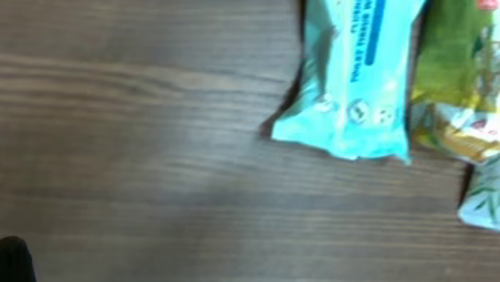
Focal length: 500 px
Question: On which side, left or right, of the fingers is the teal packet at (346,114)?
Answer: Relative to the end effector, the teal packet at (346,114) falls on the right.

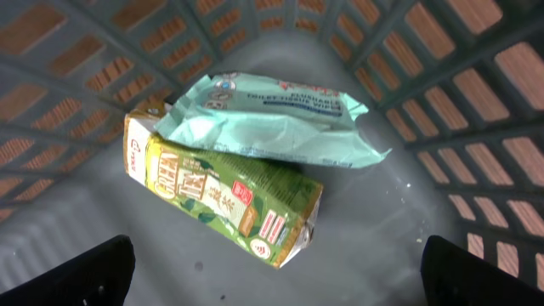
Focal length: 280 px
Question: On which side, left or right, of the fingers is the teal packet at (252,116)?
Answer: Relative to the end effector, the teal packet at (252,116) falls on the left.

